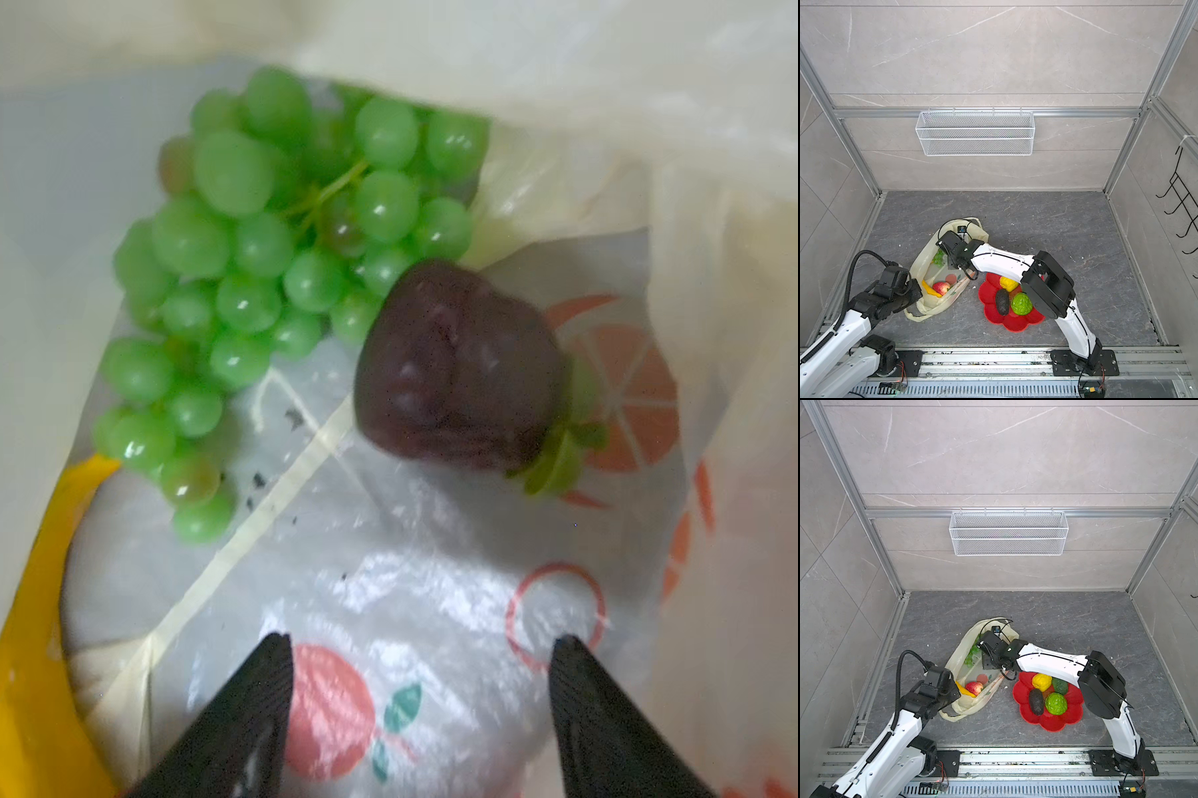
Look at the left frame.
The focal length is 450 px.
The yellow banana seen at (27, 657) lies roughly 160 millimetres from the fingertips.
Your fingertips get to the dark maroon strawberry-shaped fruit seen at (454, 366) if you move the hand 9 millimetres right, 47 millimetres up and 35 millimetres forward.
